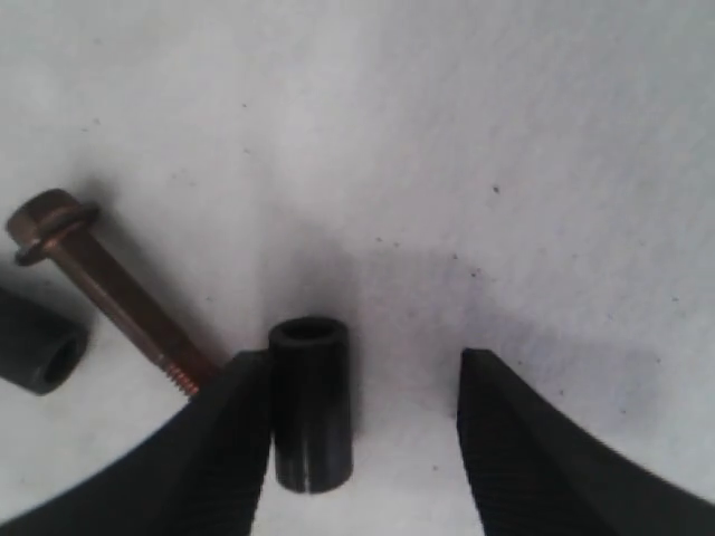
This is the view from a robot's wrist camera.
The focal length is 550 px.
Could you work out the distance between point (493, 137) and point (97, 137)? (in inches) 3.5 in
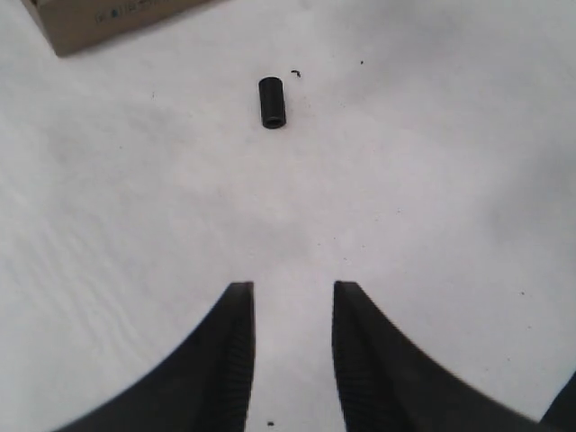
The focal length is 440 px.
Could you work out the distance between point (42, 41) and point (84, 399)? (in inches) 9.2 in
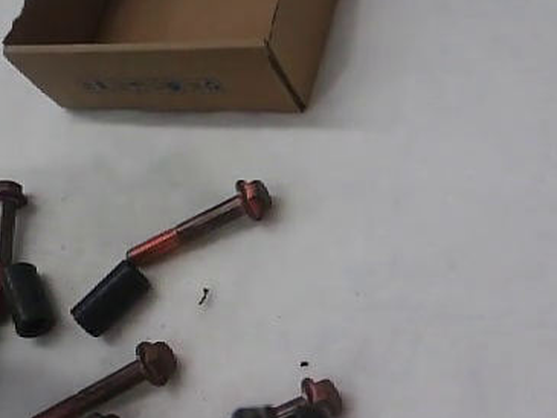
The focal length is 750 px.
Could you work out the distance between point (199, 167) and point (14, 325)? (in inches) 4.4 in
